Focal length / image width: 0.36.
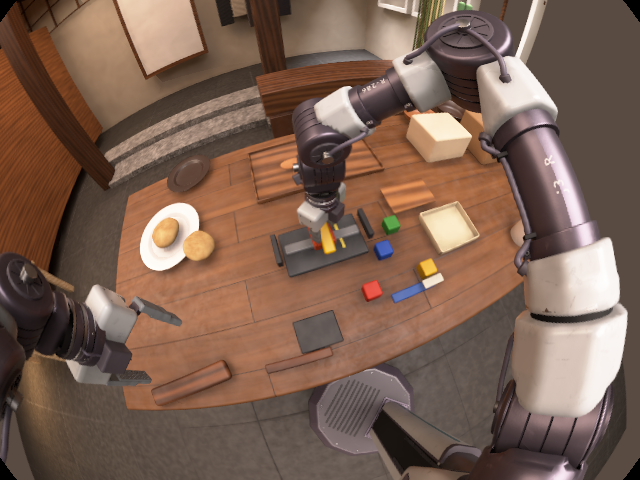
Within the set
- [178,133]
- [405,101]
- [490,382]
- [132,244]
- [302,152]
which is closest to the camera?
[405,101]

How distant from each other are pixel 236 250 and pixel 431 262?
0.590 meters

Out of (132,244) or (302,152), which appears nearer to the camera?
(302,152)

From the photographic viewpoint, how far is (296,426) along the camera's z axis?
103.5cm

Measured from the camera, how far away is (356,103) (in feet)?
0.766

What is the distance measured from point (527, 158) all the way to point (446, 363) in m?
1.463

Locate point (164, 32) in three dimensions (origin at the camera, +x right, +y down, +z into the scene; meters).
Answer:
(-2.416, -3.224, 1.989)

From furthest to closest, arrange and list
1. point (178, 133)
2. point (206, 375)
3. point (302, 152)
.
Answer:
point (178, 133)
point (206, 375)
point (302, 152)

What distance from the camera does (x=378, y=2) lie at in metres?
2.305

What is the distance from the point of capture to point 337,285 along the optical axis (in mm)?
639

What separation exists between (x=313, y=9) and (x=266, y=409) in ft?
17.237

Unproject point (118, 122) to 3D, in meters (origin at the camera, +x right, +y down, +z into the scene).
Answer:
(-4.052, -2.363, 3.009)

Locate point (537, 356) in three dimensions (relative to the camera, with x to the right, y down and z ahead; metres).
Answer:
(0.145, 0.078, 0.093)

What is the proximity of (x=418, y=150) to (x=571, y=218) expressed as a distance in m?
0.890

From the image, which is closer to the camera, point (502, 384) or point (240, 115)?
point (502, 384)

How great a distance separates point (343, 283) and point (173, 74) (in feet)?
15.307

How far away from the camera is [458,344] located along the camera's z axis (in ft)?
3.937

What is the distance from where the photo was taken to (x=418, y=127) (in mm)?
807

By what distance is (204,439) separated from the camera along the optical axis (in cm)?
96.1

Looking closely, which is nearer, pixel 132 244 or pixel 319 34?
pixel 132 244

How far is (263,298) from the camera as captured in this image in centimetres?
62.9

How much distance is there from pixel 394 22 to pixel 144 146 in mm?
4092

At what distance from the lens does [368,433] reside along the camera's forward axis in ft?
2.635
